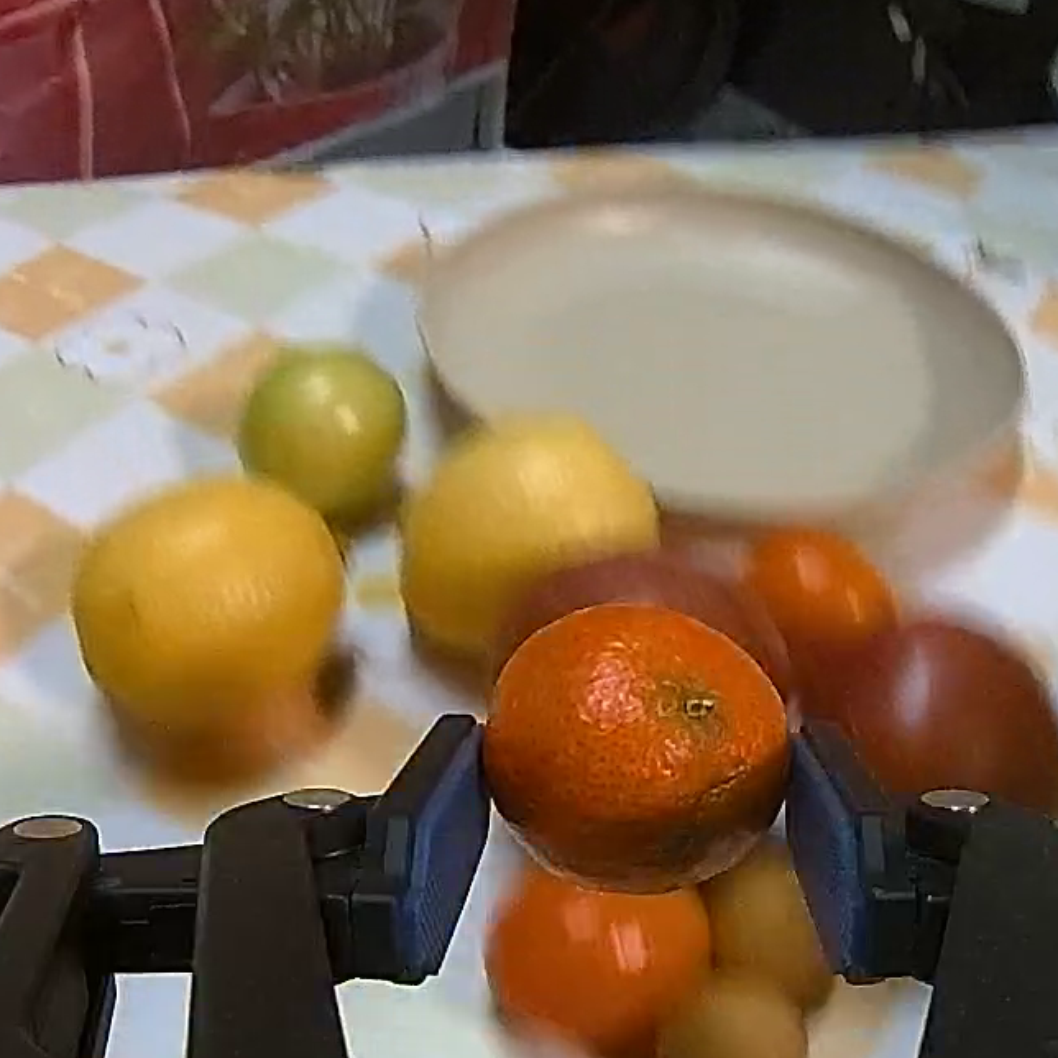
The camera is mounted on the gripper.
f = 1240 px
Taking image rows numbered from the top, is the row of the green fruit @ [322, 424] minus the row of the yellow-green fruit @ [212, 595] negative or positive?
Answer: negative
From the camera's view, is it untrue that the yellow-green fruit @ [212, 595] is not to the left of the orange @ [633, 743]?
Answer: yes
Suppose a cable pulls the green fruit @ [322, 424] and the orange @ [633, 743] toward the lens at the same speed. Does the orange @ [633, 743] arrive first?
Answer: yes
Which direction, right or left from the camera's perspective, does the green fruit @ [322, 424] travel if someone pushes it directly away from the orange @ [633, 743]?
Answer: left
